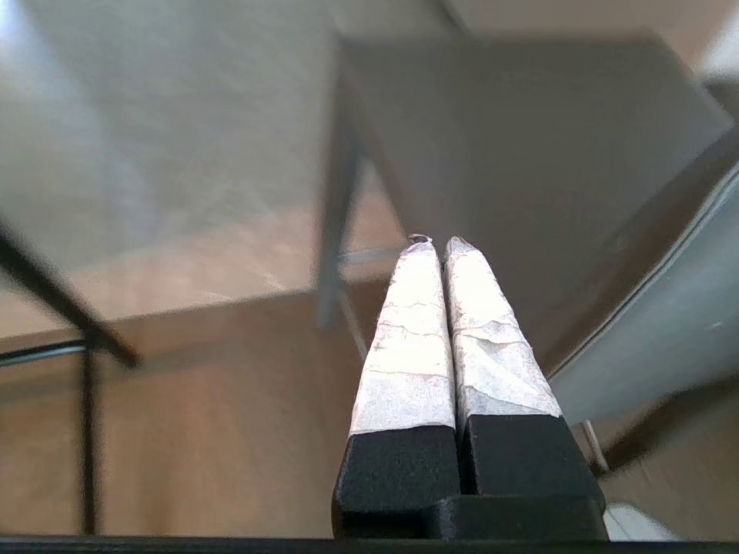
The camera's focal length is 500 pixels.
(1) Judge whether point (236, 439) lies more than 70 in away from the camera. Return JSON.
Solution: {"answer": false}
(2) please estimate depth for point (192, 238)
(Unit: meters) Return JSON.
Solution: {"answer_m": 1.05}
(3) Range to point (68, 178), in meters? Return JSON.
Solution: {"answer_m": 1.09}
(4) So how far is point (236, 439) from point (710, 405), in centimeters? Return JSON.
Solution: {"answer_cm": 69}
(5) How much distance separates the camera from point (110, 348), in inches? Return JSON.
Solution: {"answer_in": 31}
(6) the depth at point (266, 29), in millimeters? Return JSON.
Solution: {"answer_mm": 1481}
